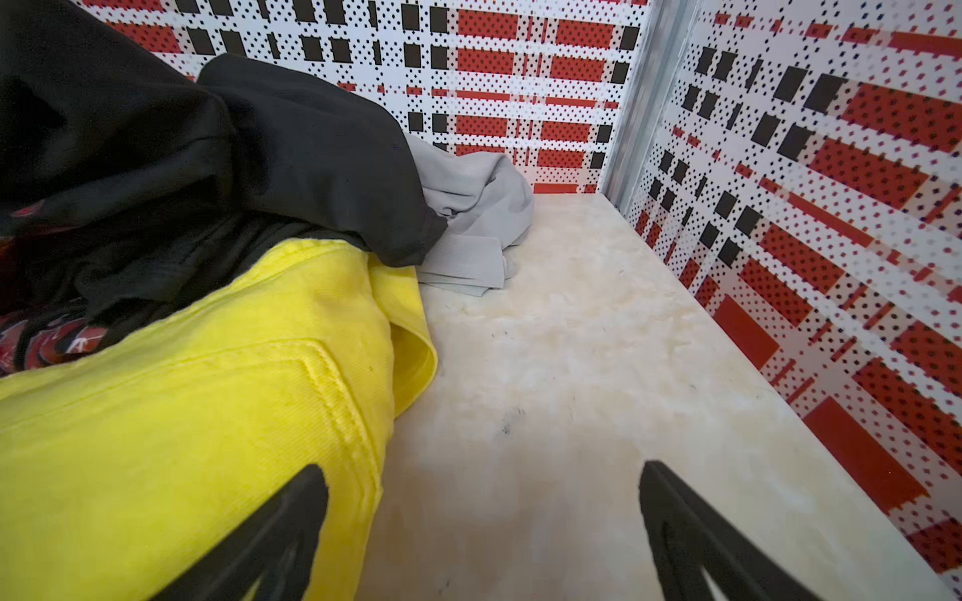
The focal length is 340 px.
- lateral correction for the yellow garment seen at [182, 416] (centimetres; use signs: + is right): -9.6
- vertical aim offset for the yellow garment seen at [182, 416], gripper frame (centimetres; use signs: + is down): -0.7
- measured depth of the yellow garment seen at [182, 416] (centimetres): 10.7
